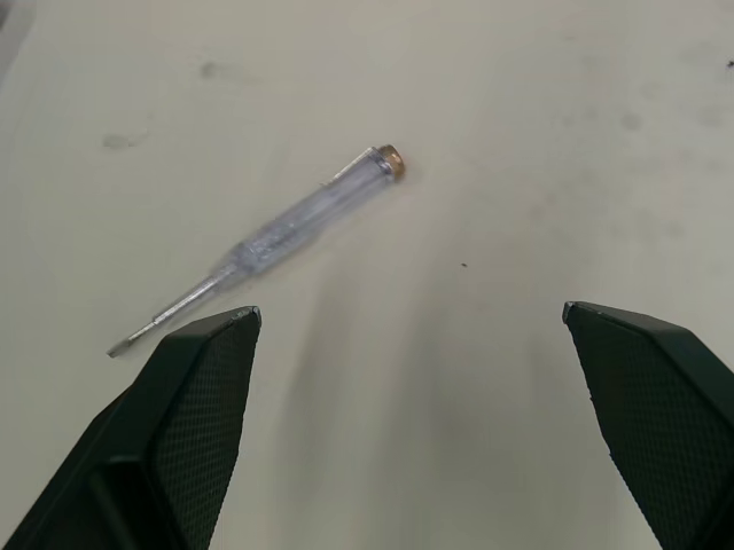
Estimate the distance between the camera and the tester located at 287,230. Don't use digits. seven inches
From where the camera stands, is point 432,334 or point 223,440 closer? point 223,440
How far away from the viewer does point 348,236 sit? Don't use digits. seven inches
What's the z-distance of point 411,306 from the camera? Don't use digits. six inches
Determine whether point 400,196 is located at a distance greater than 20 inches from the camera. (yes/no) no
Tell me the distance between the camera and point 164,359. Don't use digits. three inches
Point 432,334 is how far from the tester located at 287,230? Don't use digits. three inches
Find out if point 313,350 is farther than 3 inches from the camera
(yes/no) yes
